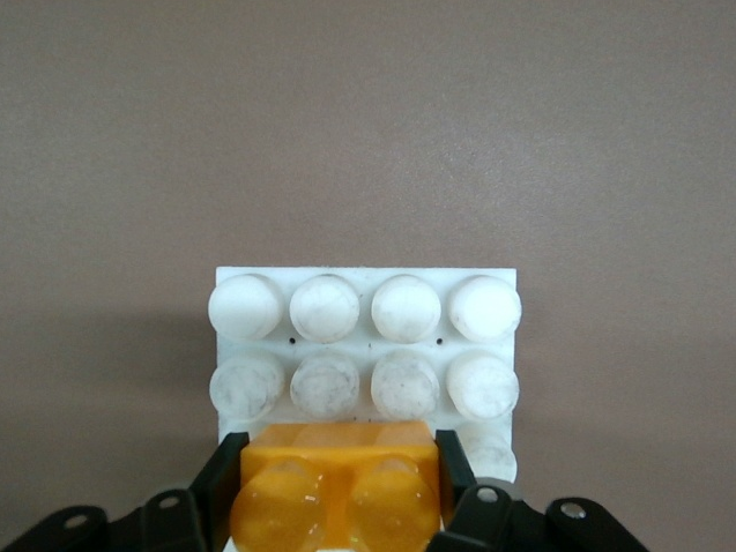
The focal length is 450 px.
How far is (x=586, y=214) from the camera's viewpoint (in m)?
0.190

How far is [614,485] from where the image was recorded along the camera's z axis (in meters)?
0.197

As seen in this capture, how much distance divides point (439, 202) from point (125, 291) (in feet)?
0.463

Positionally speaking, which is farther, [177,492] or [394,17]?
[394,17]

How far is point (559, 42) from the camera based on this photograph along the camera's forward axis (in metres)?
0.187

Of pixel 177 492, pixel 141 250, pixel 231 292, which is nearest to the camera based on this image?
pixel 177 492

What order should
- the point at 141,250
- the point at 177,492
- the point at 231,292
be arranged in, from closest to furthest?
the point at 177,492, the point at 231,292, the point at 141,250

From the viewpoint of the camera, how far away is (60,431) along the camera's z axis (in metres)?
0.198

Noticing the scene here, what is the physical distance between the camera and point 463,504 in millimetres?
108

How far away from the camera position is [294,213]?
0.192 metres

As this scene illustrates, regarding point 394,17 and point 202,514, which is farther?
point 394,17

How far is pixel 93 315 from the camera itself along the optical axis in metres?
0.195

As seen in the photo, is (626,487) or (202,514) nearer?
(202,514)

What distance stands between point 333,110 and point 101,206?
0.108m

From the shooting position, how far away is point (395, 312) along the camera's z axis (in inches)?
6.68

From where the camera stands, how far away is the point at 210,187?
191mm

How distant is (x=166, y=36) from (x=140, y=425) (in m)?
0.168

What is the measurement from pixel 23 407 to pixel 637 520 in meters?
0.279

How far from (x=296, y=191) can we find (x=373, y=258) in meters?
0.044

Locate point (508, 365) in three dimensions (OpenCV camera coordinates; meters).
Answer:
(0.055, 0.035, 0.175)

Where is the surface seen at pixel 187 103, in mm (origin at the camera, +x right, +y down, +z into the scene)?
(-76, -73, 190)

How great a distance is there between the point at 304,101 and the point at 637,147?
0.143 metres

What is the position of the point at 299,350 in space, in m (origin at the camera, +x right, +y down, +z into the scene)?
(-0.029, 0.032, 0.190)
